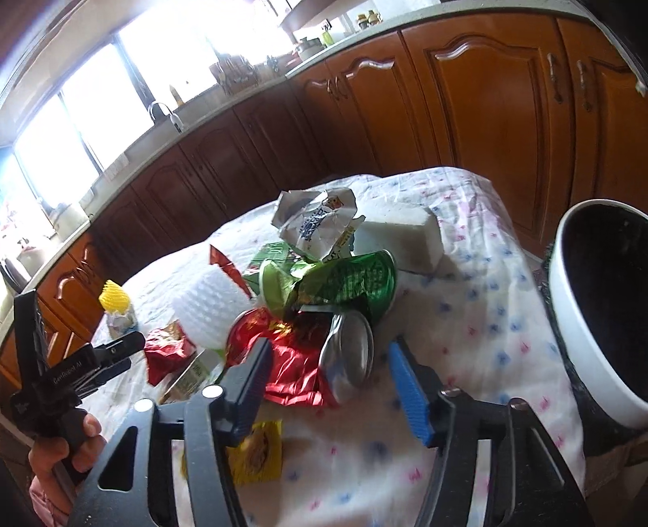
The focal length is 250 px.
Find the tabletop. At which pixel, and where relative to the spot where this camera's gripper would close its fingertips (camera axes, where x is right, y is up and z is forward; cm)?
[486, 324], offset (9.8, 0.7, 0.3)

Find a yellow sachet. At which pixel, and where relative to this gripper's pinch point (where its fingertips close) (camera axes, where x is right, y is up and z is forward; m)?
(257, 450), offset (-0.046, -0.071, -0.005)

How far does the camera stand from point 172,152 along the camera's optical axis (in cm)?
99.0

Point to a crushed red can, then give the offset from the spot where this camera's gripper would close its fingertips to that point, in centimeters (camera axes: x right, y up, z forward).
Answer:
(308, 361), offset (-1.3, -1.0, 0.6)

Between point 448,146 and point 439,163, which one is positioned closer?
point 448,146

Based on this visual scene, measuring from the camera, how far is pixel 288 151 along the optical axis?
1.286 meters

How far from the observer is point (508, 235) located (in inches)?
6.97

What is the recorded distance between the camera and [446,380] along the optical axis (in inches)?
4.88

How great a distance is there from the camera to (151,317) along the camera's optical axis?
1.069 ft

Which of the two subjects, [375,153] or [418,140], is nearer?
[418,140]

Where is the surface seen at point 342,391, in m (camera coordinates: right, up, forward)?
(0.007, -0.056, 0.114)

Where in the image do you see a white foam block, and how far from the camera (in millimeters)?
[401, 237], 165 millimeters

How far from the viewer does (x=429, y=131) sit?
64.0 cm

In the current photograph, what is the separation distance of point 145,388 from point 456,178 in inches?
17.79

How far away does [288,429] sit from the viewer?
14.1cm

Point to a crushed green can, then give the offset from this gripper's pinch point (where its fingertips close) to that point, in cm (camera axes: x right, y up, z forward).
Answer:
[344,284], offset (0.8, 3.3, 0.7)

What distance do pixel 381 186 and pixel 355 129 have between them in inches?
33.44

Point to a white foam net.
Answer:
[213, 308]

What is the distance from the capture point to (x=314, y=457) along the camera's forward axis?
0.122 m

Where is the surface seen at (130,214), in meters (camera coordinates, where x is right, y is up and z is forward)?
(-1.097, 0.350, 1.019)

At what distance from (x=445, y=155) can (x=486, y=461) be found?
2.636 feet

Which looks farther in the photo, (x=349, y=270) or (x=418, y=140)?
(x=418, y=140)

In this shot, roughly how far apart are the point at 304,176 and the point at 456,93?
3.535 ft
